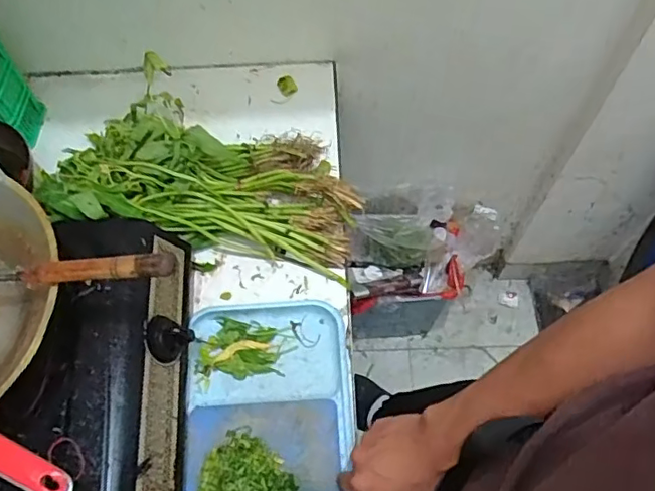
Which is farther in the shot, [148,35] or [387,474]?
[148,35]

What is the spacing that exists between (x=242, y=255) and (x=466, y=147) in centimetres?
62.9

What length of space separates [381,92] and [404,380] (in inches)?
31.03

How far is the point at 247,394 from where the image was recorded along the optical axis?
0.698m

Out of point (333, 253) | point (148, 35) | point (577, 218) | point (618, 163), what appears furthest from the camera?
point (577, 218)

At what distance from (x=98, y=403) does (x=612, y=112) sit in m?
0.957

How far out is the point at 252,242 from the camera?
2.531 ft

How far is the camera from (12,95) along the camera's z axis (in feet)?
2.753

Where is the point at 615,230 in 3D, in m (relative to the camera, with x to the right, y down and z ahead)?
(0.709, -0.036, 1.426)

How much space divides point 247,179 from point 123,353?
0.303m

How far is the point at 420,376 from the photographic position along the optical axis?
1.527m

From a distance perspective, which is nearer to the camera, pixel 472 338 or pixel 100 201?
pixel 100 201

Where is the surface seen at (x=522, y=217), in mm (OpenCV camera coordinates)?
(477, -68, 1414)

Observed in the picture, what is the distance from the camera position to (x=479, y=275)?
1.661 m

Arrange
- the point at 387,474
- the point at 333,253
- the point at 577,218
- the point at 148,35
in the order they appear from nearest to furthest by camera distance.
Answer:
the point at 387,474 → the point at 333,253 → the point at 148,35 → the point at 577,218

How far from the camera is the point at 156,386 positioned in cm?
63.4

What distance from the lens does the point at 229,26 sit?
905mm

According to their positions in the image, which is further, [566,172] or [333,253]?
[566,172]

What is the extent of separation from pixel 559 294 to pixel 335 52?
103.4cm

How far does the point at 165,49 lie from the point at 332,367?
581 mm

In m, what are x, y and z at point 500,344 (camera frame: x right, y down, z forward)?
(0.467, 0.268, 1.562)

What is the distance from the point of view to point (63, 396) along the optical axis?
588mm

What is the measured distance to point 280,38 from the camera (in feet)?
3.062
